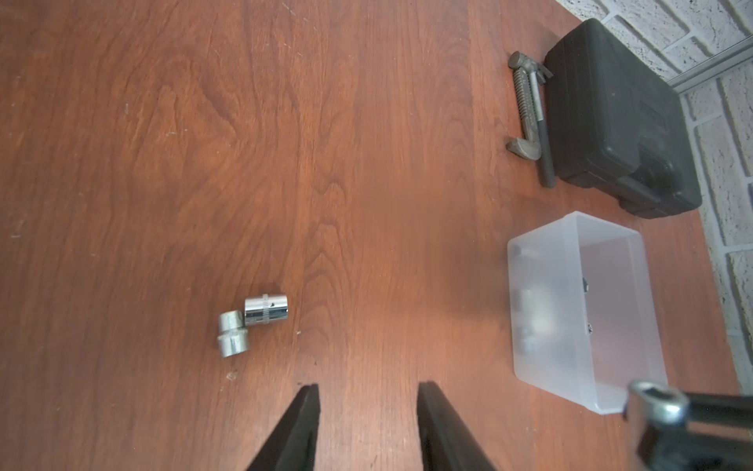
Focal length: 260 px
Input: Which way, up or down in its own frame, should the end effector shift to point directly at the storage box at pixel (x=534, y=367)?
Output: Down
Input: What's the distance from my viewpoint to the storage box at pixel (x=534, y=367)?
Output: 234mm
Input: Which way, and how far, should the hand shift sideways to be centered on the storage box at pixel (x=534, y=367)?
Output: Right by 145mm
